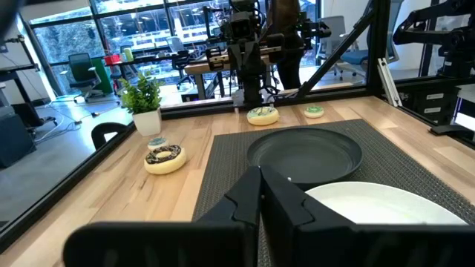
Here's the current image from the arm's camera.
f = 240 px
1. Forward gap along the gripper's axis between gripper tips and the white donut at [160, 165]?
~30.6 centimetres
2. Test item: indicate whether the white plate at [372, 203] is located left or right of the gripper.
right
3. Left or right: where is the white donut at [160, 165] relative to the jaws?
left
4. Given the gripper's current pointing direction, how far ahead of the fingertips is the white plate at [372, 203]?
~16.1 centimetres
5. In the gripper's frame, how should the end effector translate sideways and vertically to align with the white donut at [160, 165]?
15.8 centimetres to the left, 15.0 centimetres down
